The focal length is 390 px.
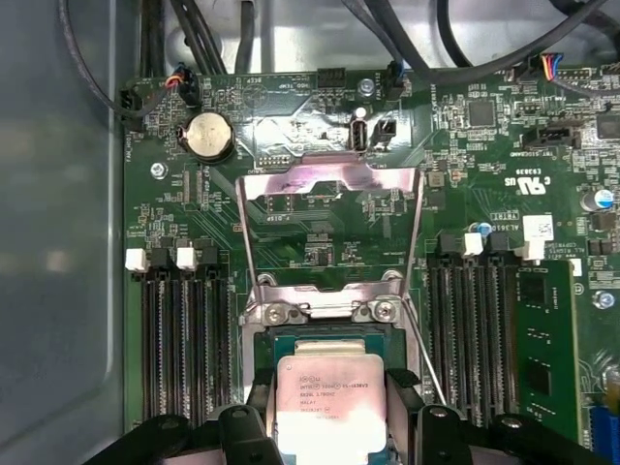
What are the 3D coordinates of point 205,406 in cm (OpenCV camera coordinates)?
(-4.4, 7.3, 16.4)

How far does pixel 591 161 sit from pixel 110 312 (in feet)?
0.728

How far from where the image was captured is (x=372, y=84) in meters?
0.173

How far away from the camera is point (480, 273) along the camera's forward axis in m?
0.164

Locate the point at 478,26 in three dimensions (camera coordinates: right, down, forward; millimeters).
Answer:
(85, -105, 190)

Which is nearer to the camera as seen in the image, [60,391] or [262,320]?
[60,391]

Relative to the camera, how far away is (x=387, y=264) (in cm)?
16.9

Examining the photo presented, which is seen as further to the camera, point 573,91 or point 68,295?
point 573,91

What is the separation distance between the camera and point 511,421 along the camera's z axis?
0.105m

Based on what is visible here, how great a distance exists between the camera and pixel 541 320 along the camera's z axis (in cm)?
14.6

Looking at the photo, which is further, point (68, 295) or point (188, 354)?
point (188, 354)

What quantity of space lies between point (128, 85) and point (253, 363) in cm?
13.7

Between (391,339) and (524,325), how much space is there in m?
0.053

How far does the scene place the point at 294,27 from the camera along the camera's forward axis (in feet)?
0.627

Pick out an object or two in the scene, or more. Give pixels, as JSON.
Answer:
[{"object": "cpu cover", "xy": [320, 176]}]

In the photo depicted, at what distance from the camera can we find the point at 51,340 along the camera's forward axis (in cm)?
12.6

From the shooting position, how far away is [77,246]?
14.2cm

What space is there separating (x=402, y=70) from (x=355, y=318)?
0.340ft
